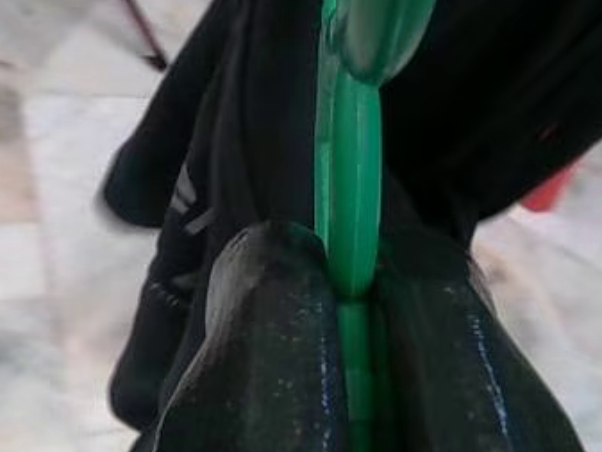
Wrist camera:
| the surface at column 386, row 302 depth from viewpoint | 0.072 meters. |
| Euclidean the surface at column 22, row 283–the surface at column 408, row 352 | 0.923 meters. |
| depth to the surface at column 304, row 242 | 0.081 meters. |
